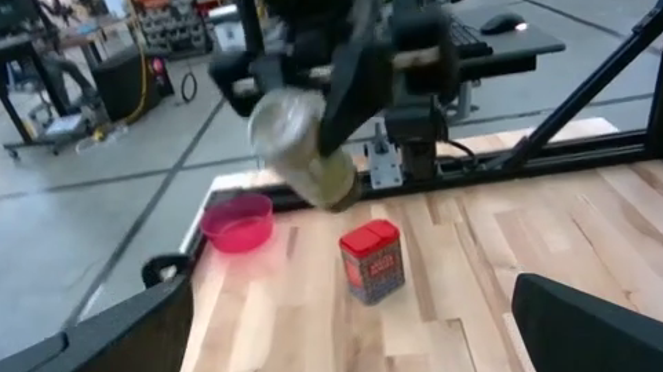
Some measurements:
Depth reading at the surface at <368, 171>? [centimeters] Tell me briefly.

About 78 cm from the camera.

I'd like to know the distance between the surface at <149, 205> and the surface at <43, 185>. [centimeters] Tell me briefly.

Somewhere around 120 cm.

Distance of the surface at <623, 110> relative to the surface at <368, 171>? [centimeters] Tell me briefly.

Just about 242 cm.

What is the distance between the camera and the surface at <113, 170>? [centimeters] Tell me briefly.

Depth: 327 cm.

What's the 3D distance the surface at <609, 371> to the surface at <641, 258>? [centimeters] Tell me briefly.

It comes to 55 cm.

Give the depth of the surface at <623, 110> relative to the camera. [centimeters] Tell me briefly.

The camera is 258 cm from the surface at <623, 110>.

